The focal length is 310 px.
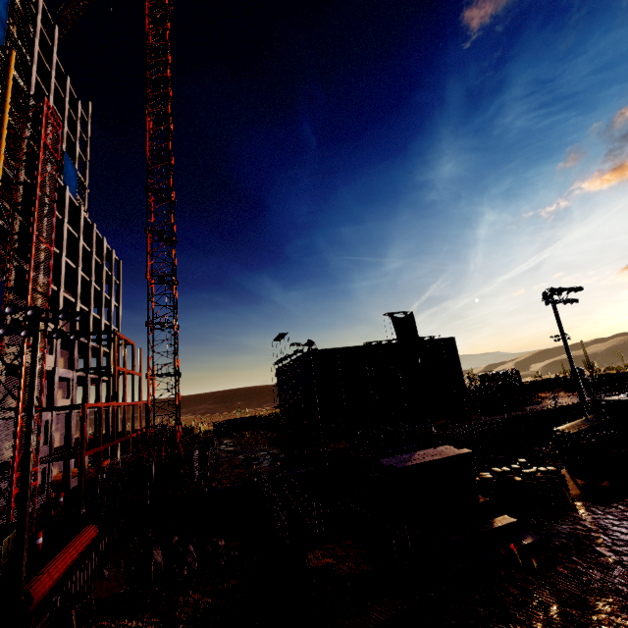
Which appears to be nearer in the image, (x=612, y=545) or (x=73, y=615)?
(x=73, y=615)

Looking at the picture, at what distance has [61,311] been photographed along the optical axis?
42.4 feet

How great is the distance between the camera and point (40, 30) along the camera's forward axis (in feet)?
133

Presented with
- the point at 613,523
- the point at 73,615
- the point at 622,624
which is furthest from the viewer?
the point at 613,523

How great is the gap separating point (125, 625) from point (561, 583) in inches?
552

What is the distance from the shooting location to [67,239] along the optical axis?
123ft

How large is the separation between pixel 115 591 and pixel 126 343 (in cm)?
2800

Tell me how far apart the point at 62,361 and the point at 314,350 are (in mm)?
33322

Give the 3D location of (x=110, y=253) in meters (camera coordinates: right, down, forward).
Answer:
(-31.85, -9.44, 49.12)

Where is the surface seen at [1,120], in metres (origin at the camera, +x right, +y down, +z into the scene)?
(-20.62, -12.79, 20.72)

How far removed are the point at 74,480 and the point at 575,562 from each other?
136ft

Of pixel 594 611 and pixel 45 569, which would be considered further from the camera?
pixel 45 569

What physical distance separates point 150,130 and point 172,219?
11.5 metres

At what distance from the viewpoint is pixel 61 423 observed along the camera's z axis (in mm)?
38938

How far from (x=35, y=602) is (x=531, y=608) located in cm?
1721

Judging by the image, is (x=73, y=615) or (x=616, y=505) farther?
(x=616, y=505)

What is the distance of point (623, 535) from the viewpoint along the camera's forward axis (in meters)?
11.8

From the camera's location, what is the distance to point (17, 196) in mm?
25109

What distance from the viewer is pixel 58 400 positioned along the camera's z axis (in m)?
30.5

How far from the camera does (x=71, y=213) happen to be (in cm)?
3909

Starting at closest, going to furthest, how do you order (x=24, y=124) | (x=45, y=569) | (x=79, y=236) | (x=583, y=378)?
(x=45, y=569)
(x=24, y=124)
(x=79, y=236)
(x=583, y=378)

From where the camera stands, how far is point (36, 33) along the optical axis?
3816cm

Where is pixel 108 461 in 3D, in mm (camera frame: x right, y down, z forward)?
(-25451, 18283, 38875)
